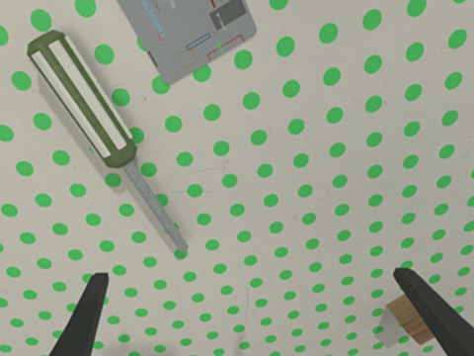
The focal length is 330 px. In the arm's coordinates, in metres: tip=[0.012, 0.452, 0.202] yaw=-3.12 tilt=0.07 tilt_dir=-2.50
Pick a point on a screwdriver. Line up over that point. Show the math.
Screwdriver: at (93, 114)
Where the gripper would land: (207, 140)
Gap right in the picture ≈ -0.059 m
Gap up in the picture ≈ 0.023 m
Picture right, in the arm's axes = (cos(yaw), sin(yaw)) = (cos(-3.12), sin(-3.12)) = (-1.000, -0.022)
Picture up, in the arm's axes = (-sin(yaw), cos(yaw)) = (0.022, -1.000)
Move = gap right × picture right + gap up × picture up = -0.059 × (-1.000, -0.022) + 0.023 × (0.022, -1.000) = (0.060, -0.022) m
Goal = tip + move = (0.012, 0.452) + (0.060, -0.022) = (0.072, 0.430) m
Distance to move = √(0.060² + (-0.022)²) = 0.064 m
Lined up already (within 0.02 m)? 0.064 ≥ 0.02, so no
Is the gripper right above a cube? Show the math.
Cube: at (410, 319)
Where the gripper would land: (207, 140)
Gap right in the picture ≈ 0.155 m
Gap up in the picture ≈ -0.144 m
Picture right, in the arm's axes = (cos(yaw), sin(yaw)) = (cos(-3.12), sin(-3.12)) = (-1.000, -0.022)
Picture up, in the arm's axes = (-sin(yaw), cos(yaw)) = (0.022, -1.000)
Move = gap right × picture right + gap up × picture up = 0.155 × (-1.000, -0.022) + (-0.144) × (0.022, -1.000) = (-0.158, 0.141) m
Goal = tip + move = (0.012, 0.452) + (-0.158, 0.141) = (-0.146, 0.593) m
Distance to move = √((-0.158)² + 0.141²) = 0.212 m
Lined up (within 0.02 m)? 0.212 ≥ 0.02, so no
